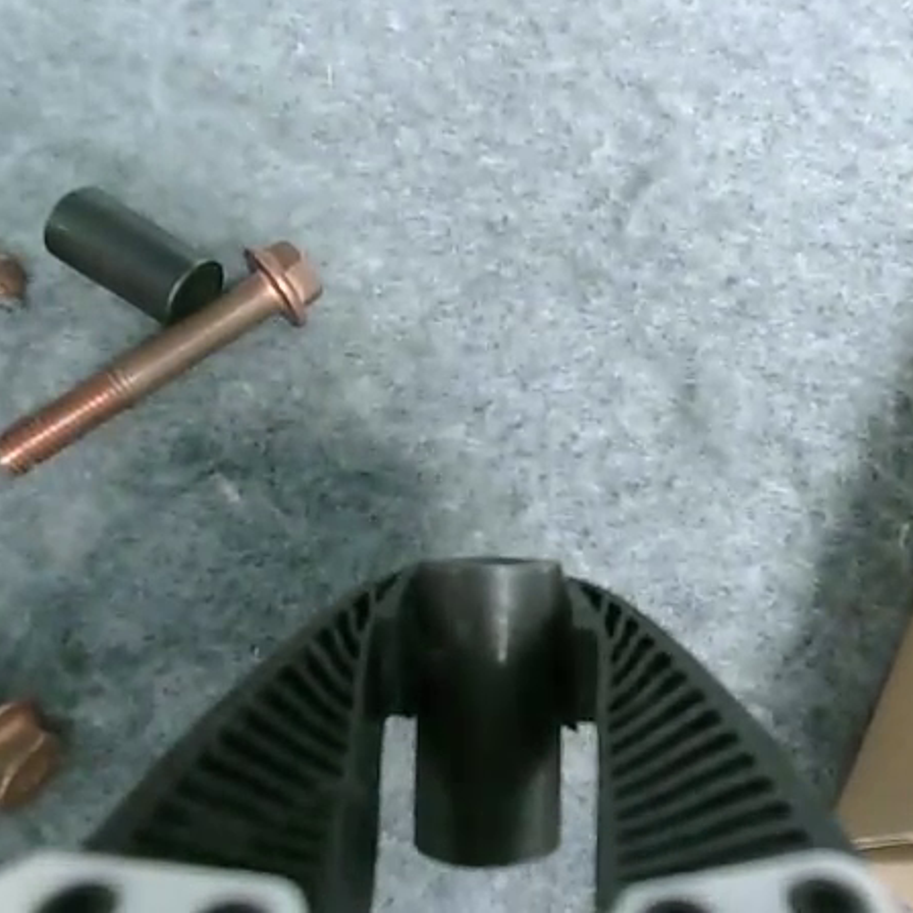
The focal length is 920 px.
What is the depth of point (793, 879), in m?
0.074
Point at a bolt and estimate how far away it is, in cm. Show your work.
Pixel: (282, 286)
Edge pixels: (2, 434), (310, 266)
Size in pixels = √((310 - 2)² + (434 - 266)²) = 351 px
Physical size ≈ 6.9 cm
Distance from the camera = focal length · physical size / size in pixels = 920 · 6.9 / 351 = 18.1 cm
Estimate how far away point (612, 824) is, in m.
0.084
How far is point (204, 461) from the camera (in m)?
0.191
